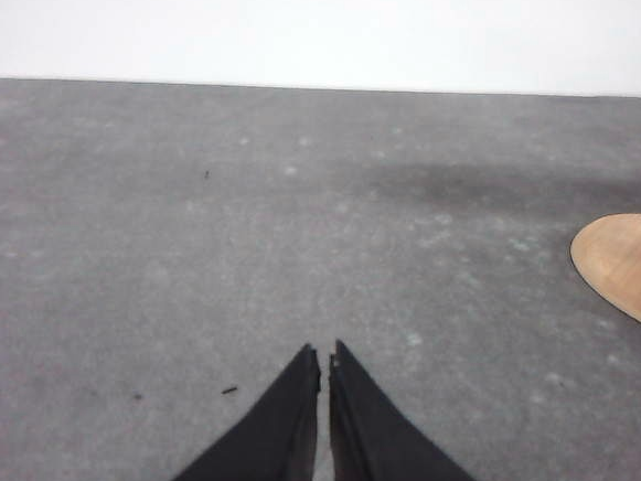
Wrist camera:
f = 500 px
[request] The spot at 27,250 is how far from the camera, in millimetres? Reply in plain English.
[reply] Seen from the camera, the spot at 27,250 lies at a depth of 346 mm.
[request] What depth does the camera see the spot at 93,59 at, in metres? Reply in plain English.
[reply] The spot at 93,59 appears at a camera distance of 0.660 m.
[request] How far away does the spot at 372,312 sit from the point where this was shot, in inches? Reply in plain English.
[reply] The range from the camera to the spot at 372,312 is 12.3 in.
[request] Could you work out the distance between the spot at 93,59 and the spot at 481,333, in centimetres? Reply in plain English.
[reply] The actual distance between the spot at 93,59 and the spot at 481,333 is close to 60.8 cm.
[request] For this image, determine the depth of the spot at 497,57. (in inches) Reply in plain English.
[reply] The range from the camera to the spot at 497,57 is 27.5 in.
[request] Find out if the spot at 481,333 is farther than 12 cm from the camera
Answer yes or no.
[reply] yes
